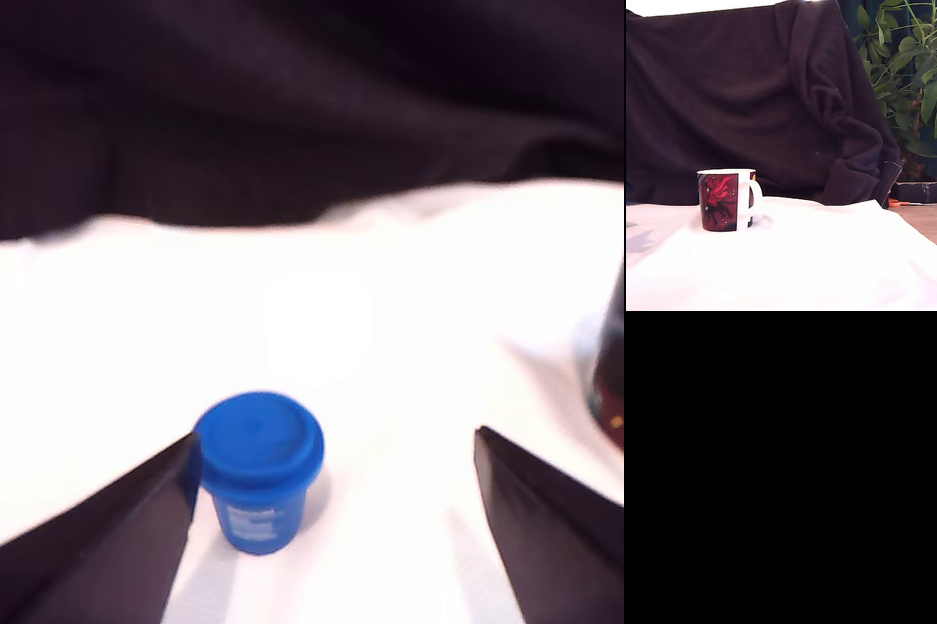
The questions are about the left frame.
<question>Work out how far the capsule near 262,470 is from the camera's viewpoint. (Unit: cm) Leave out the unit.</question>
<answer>13.1</answer>
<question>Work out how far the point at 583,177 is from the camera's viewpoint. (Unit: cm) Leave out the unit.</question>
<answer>35.9</answer>
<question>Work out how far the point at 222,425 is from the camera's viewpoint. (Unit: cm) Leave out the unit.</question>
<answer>14.1</answer>
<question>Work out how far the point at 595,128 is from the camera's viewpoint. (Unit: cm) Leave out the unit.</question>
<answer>32.0</answer>
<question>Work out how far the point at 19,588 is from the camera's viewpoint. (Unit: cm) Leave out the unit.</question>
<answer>7.0</answer>
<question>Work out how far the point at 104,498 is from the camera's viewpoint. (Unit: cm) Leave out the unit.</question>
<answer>10.0</answer>
